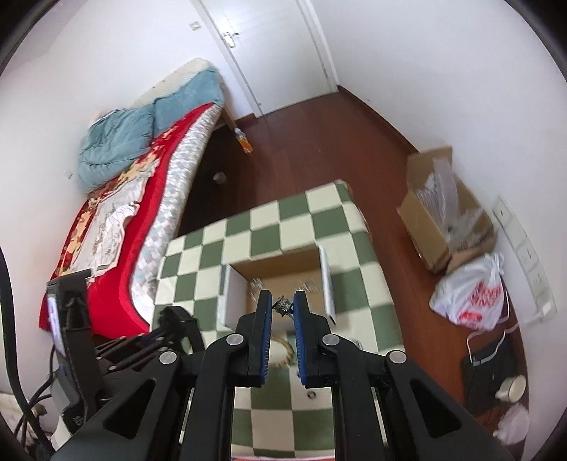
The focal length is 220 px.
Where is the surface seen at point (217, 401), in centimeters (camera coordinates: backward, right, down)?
(-4.7, -1.8, 4.5)

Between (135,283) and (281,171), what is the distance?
1.12 metres

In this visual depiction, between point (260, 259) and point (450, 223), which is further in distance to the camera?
point (450, 223)

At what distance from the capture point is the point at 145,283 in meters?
0.58

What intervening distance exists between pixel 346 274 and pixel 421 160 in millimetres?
607

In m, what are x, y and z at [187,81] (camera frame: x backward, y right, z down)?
(-1.536, -0.906, -1.531)

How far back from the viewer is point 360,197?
1.05m

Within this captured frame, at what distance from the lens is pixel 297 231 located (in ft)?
1.61

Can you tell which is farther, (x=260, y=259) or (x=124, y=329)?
(x=124, y=329)

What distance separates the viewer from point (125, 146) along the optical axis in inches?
56.34

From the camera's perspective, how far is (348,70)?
4.549ft

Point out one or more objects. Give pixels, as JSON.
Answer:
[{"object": "small black ring", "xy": [312, 394]}, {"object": "thin silver chain necklace", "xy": [282, 306]}, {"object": "wooden bead bracelet", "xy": [282, 349]}]

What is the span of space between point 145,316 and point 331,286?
1.867 feet

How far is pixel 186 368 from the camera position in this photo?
0.06 m

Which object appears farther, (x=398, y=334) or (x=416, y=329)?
(x=416, y=329)

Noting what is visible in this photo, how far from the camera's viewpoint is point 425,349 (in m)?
0.58

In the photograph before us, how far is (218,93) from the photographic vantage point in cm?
157.3

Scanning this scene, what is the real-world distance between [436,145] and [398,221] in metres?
0.43
